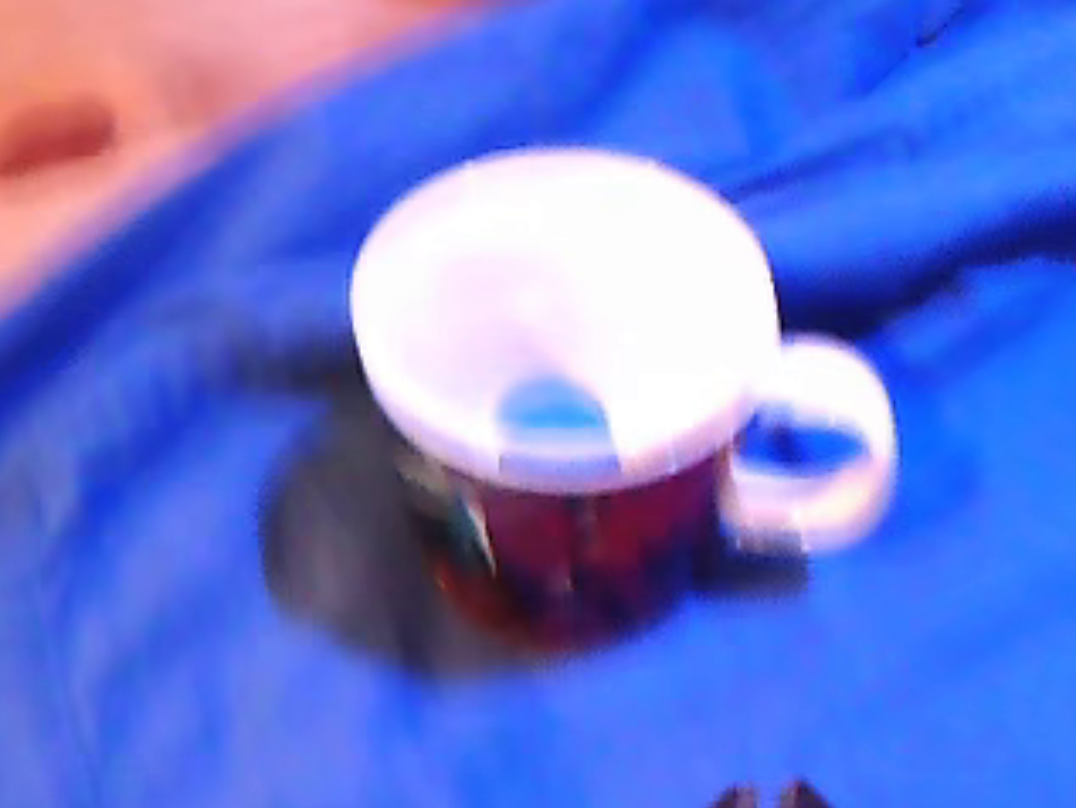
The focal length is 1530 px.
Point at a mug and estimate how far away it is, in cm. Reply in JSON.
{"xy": [605, 412], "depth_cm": 28.0}
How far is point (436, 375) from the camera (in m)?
0.281
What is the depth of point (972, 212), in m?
0.370
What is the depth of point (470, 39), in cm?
40.3
